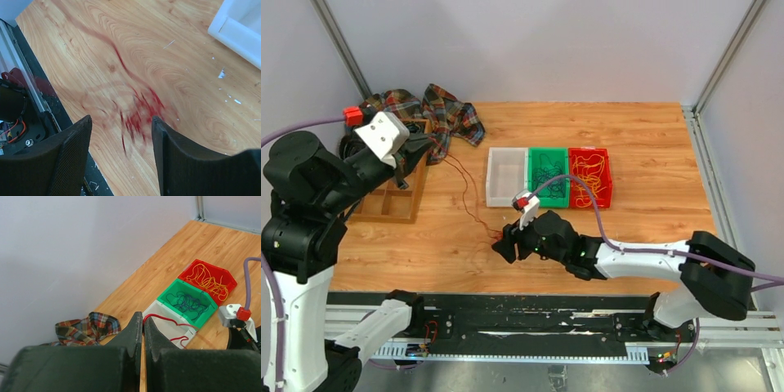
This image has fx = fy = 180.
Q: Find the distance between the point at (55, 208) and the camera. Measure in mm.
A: about 582 mm
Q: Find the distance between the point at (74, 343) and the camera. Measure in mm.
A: about 717 mm
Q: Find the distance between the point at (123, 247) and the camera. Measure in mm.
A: about 810 mm
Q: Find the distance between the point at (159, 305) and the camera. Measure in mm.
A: about 648 mm
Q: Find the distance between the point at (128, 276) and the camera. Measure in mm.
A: about 906 mm
